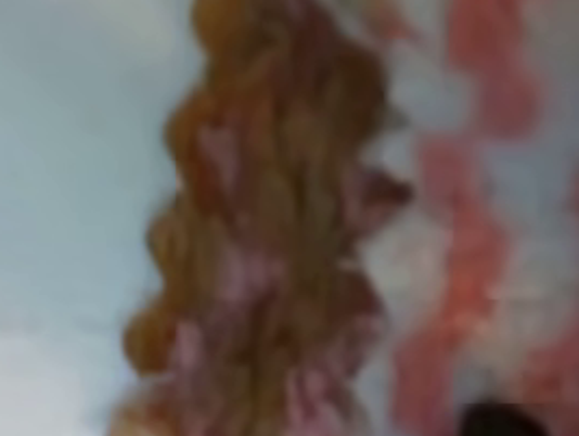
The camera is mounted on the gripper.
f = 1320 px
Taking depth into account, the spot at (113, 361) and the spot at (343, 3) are 4.3 centimeters apart.
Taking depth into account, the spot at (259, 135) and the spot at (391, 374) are 3.5 centimeters apart.
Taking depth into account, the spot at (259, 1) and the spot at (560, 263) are 4.3 centimeters apart.
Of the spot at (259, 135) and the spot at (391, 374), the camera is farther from the spot at (391, 374).
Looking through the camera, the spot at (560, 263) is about 13.6 centimeters away.
